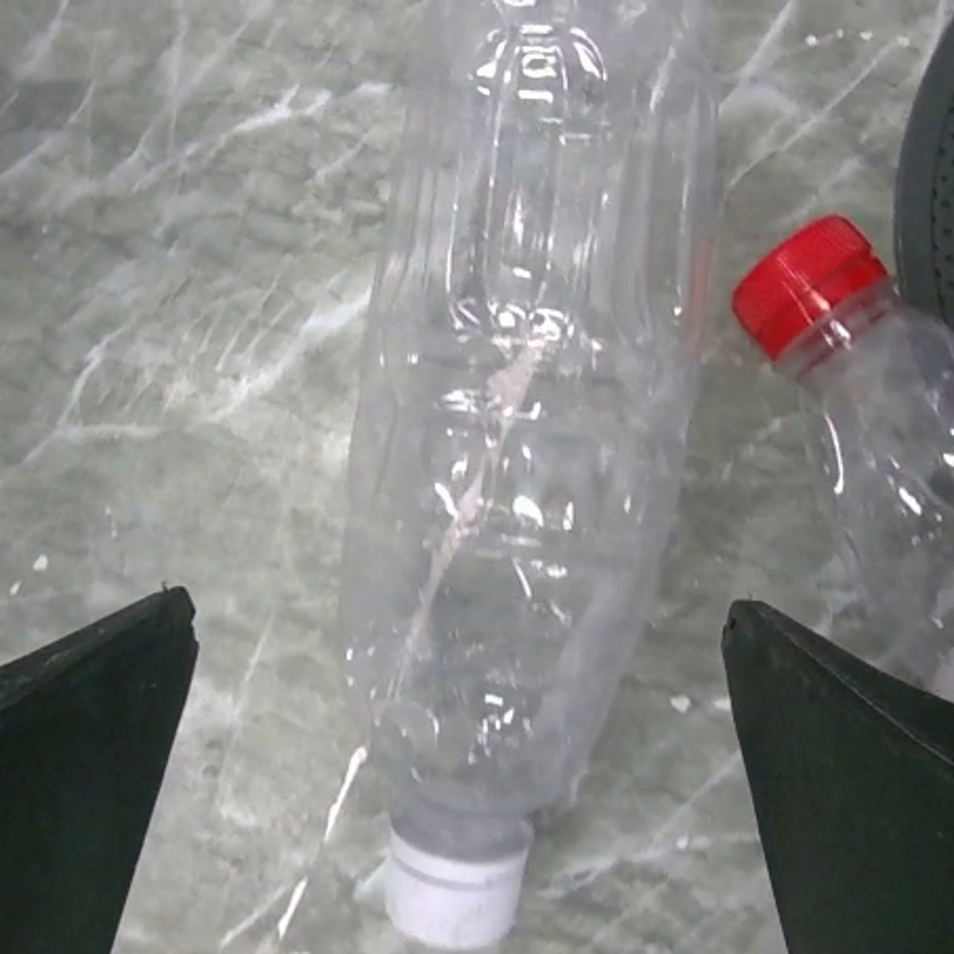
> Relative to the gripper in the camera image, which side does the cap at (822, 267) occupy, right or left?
right
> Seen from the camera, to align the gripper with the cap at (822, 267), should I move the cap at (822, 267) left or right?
left
